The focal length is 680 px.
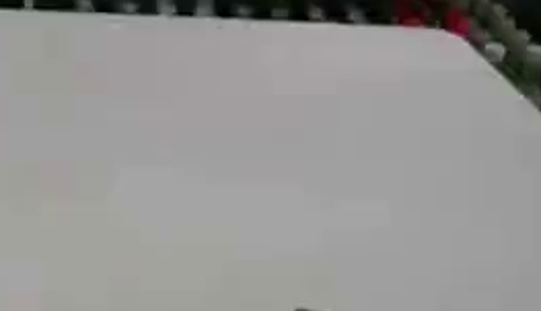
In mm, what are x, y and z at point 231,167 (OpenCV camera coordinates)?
(-25, 8, 423)

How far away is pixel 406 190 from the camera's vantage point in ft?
1.41

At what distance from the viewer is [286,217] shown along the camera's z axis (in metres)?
0.39

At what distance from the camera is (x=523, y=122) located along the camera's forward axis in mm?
536

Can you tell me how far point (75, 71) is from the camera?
508 mm

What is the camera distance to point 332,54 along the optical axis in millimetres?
602

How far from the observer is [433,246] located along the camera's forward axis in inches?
15.11

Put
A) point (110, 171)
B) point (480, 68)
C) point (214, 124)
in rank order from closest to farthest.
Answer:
1. point (110, 171)
2. point (214, 124)
3. point (480, 68)

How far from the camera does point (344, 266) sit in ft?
1.17

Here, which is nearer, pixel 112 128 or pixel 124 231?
pixel 124 231

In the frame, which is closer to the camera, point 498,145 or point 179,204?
point 179,204

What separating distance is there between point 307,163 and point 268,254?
0.328 ft

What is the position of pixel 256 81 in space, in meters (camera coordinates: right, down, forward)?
(-0.013, -0.057, 0.536)

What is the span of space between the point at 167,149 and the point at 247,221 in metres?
0.09

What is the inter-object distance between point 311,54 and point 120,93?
18.2 cm

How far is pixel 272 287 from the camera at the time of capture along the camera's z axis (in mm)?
333

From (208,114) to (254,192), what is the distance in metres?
0.10

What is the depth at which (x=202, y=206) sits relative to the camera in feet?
1.25

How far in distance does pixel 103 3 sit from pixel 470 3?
690 mm

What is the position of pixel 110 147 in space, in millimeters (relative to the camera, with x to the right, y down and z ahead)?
(-101, -5, 421)

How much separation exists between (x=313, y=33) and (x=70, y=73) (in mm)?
236

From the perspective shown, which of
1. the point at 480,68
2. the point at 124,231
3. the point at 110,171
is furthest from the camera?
the point at 480,68

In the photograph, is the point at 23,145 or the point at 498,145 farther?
the point at 498,145
